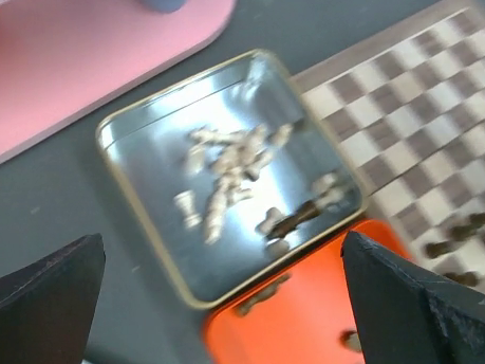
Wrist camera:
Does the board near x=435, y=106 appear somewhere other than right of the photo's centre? no
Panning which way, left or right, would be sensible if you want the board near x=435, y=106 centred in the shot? right
